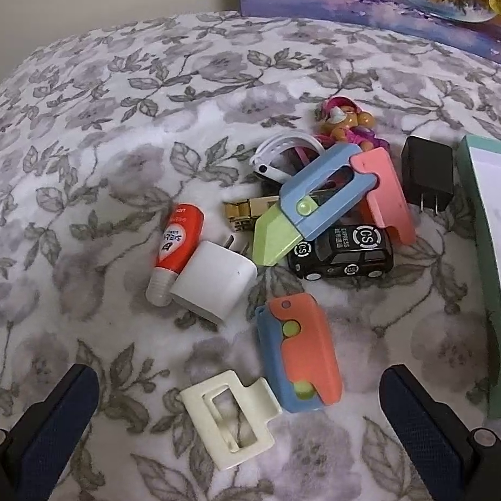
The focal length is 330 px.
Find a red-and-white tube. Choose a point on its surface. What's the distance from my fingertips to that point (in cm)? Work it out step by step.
Where the fingertips would meet: pixel (236, 358), depth ≈ 13.1 cm
Red-and-white tube: pixel (183, 228), depth ≈ 23.0 cm
Forward = object depth − fingertip depth = 23.0 − 13.1 = 9.9 cm
Right of the fingertips ≈ -3.8 cm
Down from the fingertips ≈ -6.5 cm
Total distance = √(forward² + right² + down²) = √(9.9² + (-3.8)² + (-6.5)²) = 12.4 cm
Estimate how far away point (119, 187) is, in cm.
28.2
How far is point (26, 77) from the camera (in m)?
0.460
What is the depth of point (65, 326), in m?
0.232
